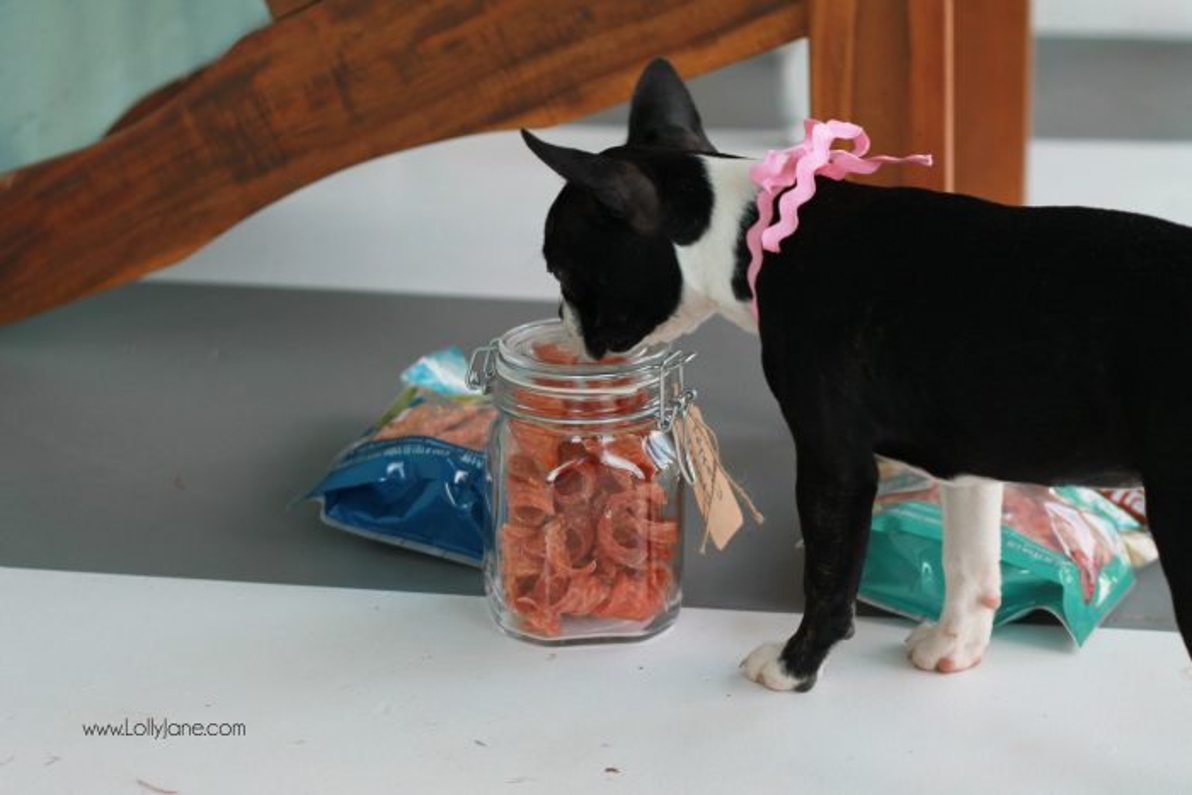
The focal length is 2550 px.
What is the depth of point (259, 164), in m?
1.75
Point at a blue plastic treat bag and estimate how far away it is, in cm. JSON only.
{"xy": [418, 467], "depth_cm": 150.0}
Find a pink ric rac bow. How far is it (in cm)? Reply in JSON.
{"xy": [804, 183], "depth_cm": 129.3}
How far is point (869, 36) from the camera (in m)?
1.58
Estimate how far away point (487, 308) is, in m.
1.91
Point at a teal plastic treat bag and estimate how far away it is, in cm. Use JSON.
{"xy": [1034, 554], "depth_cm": 141.5}
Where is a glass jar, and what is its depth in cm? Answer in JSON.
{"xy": [581, 487], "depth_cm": 138.2}
